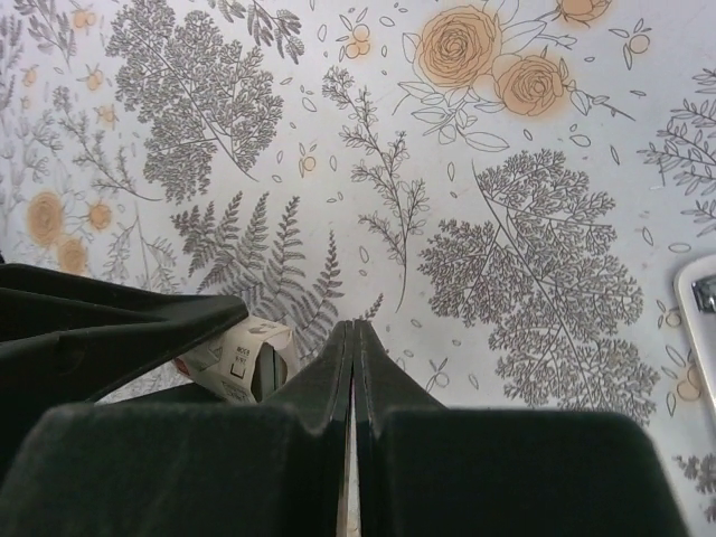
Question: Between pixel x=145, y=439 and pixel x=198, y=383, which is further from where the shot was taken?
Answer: Pixel x=198, y=383.

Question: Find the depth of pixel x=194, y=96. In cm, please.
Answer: 26.6 centimeters.

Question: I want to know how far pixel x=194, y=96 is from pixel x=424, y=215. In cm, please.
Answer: 16.3 centimeters.

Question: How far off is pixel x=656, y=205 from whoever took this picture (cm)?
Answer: 18.0 centimeters.

